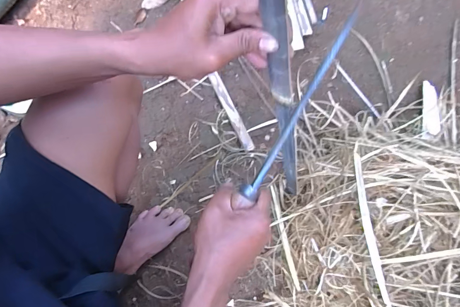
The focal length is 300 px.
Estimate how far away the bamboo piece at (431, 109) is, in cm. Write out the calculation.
Edges: (429, 82), (429, 137)
Real size: about 13.1 cm
Size in the image = 137 - 82 = 55 px
Distance from the camera = focal length * real size / size in the image = 300 * 13.1 / 55 = 71.5 cm
